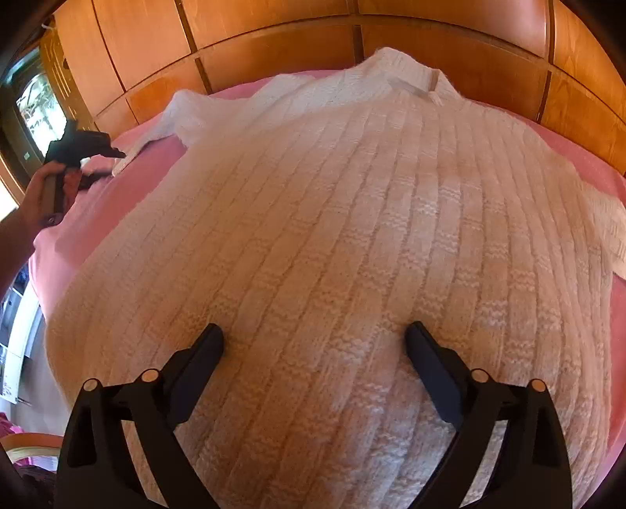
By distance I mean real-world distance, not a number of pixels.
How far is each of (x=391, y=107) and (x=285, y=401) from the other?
0.272 m

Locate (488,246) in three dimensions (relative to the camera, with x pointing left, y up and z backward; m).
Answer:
(-0.098, 0.010, -0.109)

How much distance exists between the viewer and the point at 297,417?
8.5 centimetres

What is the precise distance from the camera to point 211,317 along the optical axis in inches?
4.46

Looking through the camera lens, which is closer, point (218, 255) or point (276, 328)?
point (276, 328)

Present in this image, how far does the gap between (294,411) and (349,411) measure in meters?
0.023

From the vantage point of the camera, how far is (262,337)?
105 mm

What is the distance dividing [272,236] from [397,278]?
0.234ft

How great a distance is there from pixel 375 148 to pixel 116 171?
1.479 ft

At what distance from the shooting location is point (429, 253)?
4.46 inches

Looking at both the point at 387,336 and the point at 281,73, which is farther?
the point at 281,73

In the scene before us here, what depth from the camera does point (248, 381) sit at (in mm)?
95

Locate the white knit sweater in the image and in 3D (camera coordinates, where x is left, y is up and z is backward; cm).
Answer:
(352, 243), at (-2.0, 1.1, -12.4)

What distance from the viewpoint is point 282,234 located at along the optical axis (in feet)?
0.443

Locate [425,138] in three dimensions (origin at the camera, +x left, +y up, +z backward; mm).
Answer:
(-96, 108, -170)

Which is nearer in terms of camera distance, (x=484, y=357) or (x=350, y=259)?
(x=484, y=357)

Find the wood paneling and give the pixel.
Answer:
(273, 47)

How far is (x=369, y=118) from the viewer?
199 millimetres

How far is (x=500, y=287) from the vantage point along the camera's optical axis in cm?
9.4
